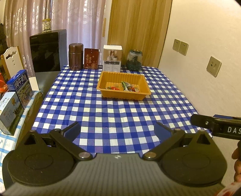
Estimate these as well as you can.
Give me the range from the camera to the white carton near (112,58). Report lengths in cm. Return JSON.
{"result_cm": 76.7}
Give me the range from the camera to the bench near (28,111). Report lengths in cm. Return JSON.
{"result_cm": 74.1}
Give me the range from the camera to point (200,95). Report lengths in cm. Return JSON.
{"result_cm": 54.7}
Give me the range from the camera to point (84,15). Report lengths in cm. Return JSON.
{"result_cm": 126.5}
